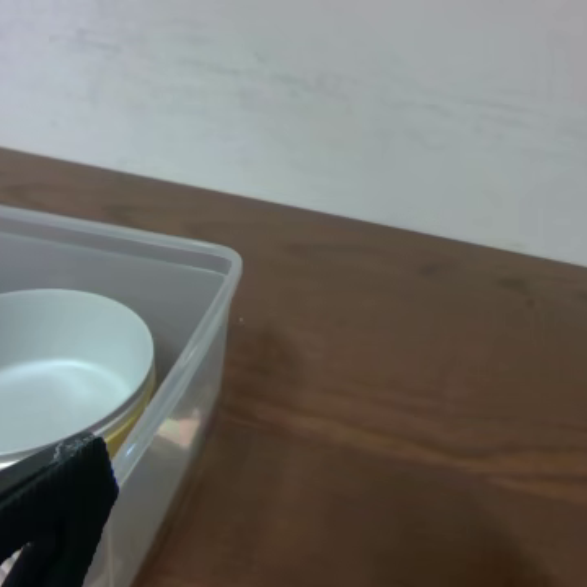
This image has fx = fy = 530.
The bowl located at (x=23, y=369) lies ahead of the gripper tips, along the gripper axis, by 18 cm.
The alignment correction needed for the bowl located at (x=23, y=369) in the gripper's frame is 19 cm to the left and 9 cm down.
